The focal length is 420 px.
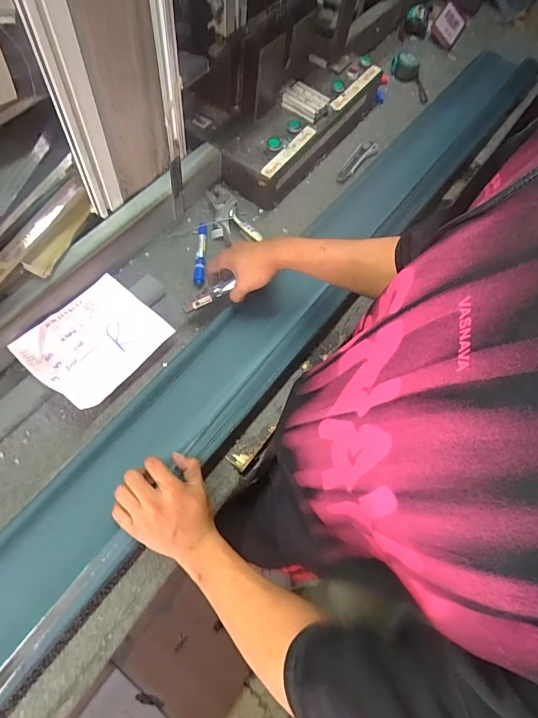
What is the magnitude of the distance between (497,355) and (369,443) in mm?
111

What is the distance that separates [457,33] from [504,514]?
1.378m

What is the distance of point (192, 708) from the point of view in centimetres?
123.8

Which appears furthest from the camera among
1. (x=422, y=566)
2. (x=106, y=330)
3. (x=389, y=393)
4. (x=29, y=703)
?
(x=106, y=330)

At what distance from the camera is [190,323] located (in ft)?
2.324

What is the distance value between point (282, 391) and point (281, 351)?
0.067 m

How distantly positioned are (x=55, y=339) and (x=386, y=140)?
0.823 m

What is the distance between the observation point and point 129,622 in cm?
54.2

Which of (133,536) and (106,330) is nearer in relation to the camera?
(133,536)

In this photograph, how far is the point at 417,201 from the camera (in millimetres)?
834

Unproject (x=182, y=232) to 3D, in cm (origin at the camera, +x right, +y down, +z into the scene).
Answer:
(-16.5, -24.0, 79.4)

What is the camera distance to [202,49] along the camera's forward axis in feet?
2.715

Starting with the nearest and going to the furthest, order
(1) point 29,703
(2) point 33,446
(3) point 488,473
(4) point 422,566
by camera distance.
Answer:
(3) point 488,473 < (4) point 422,566 < (1) point 29,703 < (2) point 33,446

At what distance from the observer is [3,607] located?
51.9cm

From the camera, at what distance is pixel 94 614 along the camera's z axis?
0.543m

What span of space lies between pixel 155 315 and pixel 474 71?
3.321 ft

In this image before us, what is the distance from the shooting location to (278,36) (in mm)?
747

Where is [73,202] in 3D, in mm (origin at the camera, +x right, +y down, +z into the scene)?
(-313, -250, 666)

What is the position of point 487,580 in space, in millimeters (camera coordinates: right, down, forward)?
(107, 108, 204)

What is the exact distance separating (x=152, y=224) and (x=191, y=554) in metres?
0.552

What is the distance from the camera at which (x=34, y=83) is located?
0.486 metres

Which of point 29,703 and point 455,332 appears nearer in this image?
point 455,332

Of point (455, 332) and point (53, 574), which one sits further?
point (53, 574)
